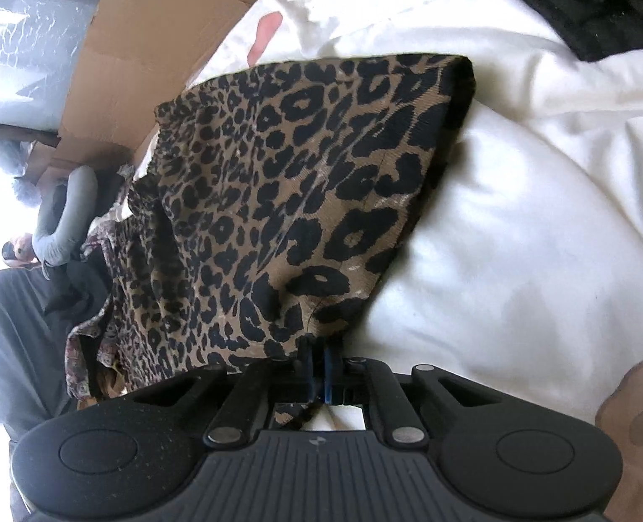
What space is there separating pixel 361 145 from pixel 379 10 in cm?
12.6

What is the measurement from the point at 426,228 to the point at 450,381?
7.2cm

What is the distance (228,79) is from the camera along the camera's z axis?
9.46 inches

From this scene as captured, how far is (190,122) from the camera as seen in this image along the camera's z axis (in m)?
0.315

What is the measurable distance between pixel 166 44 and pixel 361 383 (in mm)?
505

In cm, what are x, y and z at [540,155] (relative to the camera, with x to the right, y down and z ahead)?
(8.2, -4.0, 9.0)

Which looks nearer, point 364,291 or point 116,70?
point 364,291

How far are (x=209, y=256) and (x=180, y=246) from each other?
6.3 cm

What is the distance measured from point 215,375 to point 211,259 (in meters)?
0.176

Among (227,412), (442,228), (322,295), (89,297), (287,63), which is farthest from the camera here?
(89,297)

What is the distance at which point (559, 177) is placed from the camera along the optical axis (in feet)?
0.279

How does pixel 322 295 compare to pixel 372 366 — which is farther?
pixel 322 295

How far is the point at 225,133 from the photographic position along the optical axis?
0.268 meters

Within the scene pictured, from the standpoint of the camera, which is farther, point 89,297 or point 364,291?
point 89,297

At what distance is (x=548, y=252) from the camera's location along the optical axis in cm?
9.0

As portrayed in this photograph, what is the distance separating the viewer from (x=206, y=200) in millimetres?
275

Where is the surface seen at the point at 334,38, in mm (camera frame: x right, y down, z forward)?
(10, -164, 187)

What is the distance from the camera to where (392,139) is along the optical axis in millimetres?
124

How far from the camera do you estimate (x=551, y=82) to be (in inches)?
3.61

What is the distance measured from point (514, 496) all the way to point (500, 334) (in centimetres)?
7.9

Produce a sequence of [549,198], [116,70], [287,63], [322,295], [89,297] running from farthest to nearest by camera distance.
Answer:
[89,297] → [116,70] → [287,63] → [322,295] → [549,198]

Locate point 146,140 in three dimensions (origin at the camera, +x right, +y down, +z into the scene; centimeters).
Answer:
(-39.3, -27.5, 58.1)

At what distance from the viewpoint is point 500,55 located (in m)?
0.108
